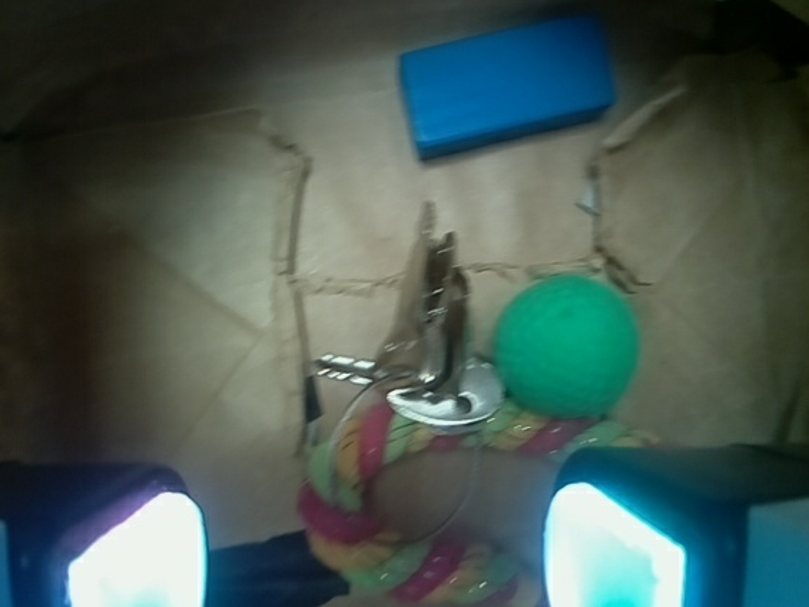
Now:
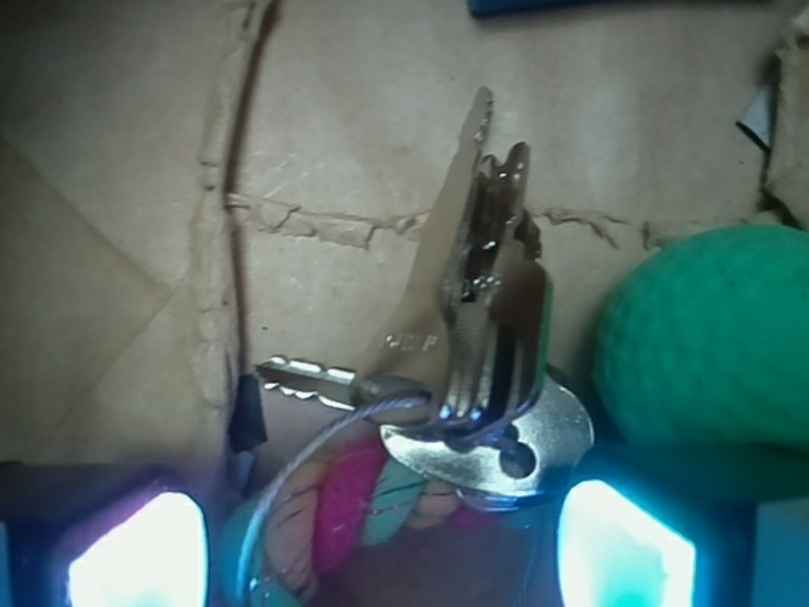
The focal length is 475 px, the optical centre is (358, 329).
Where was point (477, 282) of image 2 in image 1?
[434, 311]
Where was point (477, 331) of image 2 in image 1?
[435, 337]
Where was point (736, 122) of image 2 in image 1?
[575, 203]
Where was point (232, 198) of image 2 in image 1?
[292, 277]
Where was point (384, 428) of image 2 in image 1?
[389, 394]
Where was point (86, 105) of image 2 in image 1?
[200, 228]
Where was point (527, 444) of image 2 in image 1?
[467, 396]
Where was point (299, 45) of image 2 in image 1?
[322, 186]
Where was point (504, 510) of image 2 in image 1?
[458, 433]
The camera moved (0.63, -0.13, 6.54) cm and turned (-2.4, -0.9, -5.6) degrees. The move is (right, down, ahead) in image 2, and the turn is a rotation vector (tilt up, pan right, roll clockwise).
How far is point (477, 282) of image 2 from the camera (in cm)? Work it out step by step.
Same point in image 1: (434, 311)
Lens distortion: small
With the camera's turn undone = (434, 311) rotated by (2.4, 0.9, 5.6) degrees = (444, 299)
Parallax in x = 444 - 477 = -33 px
Pixels from centre = 444 - 358 = 86 px
Depth = (focal length · move right - pixels from centre · move ahead) / parallax = (475 · 0.63 - 86 · 6.54) / (-33) = (299.25 - 562.44) / (-33) = -263.19 / (-33) = 8.0 cm
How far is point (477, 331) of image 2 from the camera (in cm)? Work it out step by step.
Same point in image 1: (435, 337)
Lens distortion: small
With the camera's turn undone = (435, 337) rotated by (2.4, 0.9, 5.6) degrees = (442, 325)
Parallax in x = 442 - 477 = -35 px
Pixels from centre = 442 - 358 = 84 px
Depth = (focal length · move right - pixels from centre · move ahead) / parallax = (475 · 0.63 - 84 · 6.54) / (-35) = (299.25 - 549.36) / (-35) = -250.11 / (-35) = 7.1 cm
